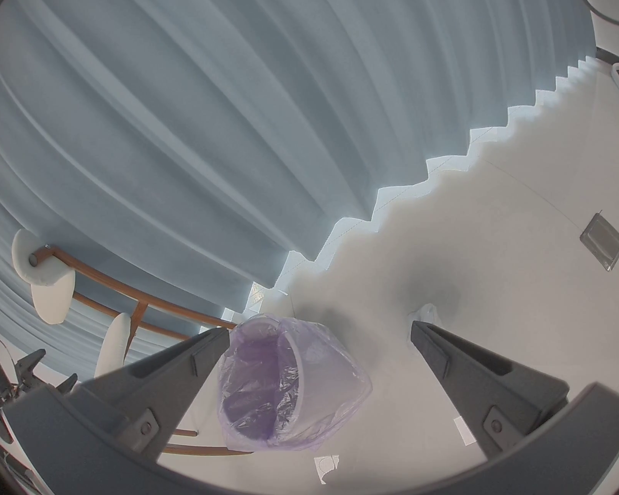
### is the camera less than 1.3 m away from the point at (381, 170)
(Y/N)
Y

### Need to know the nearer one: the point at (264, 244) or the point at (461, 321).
The nearer one is the point at (461, 321).

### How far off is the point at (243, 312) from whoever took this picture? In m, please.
0.742 m or so.

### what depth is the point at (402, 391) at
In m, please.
It's about 0.346 m away.

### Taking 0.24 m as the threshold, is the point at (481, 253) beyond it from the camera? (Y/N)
Y

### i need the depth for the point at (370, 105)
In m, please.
Approximately 0.346 m.

